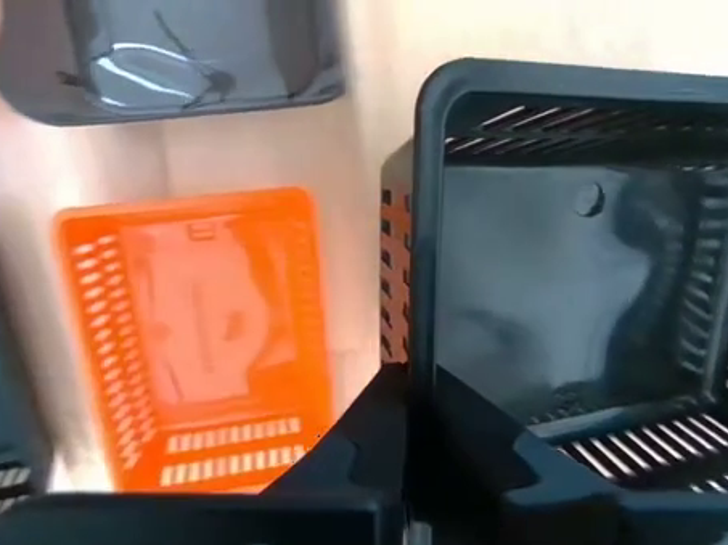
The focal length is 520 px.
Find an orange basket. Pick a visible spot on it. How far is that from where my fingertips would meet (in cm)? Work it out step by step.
Where the fingertips would meet: pixel (418, 381), depth ≈ 10.9 cm
Orange basket: pixel (195, 282), depth ≈ 29.3 cm
Ahead = object depth - fingertip depth = 29.3 - 10.9 = 18.4 cm
Right of the fingertips ≈ -10.7 cm
Down from the fingertips ≈ -2.4 cm
Straight-line distance = √(ahead² + right² + down²) = √(18.4² + (-10.7)² + (-2.4)²) = 21.4 cm
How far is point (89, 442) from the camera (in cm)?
30.6
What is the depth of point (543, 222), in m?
0.191
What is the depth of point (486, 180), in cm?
18.0
